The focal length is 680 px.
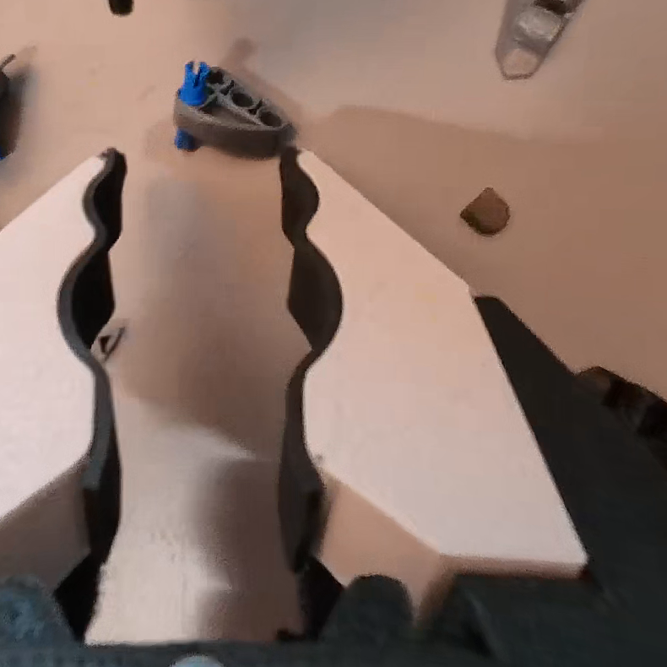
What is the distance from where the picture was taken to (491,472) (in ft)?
0.254

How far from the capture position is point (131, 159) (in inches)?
6.10

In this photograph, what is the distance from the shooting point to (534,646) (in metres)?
0.065

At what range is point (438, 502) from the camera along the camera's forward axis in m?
0.074

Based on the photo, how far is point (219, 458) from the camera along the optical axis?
16.1 cm

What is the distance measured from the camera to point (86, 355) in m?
0.084

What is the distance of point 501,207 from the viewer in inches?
5.67
